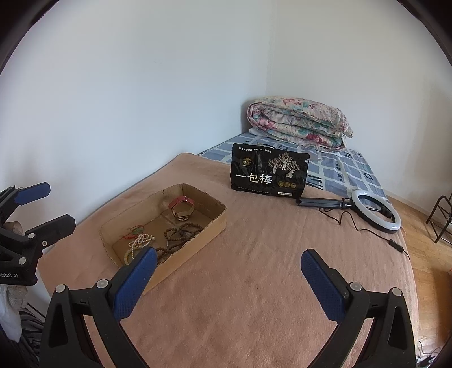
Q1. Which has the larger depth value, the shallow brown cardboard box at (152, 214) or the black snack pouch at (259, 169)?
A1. the black snack pouch

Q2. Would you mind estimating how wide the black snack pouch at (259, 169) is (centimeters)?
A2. ~14.6 centimeters

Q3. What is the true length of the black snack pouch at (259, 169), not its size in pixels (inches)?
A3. ~9.2 inches

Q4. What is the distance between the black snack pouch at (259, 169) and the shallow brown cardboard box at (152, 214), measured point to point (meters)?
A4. ~0.330 meters

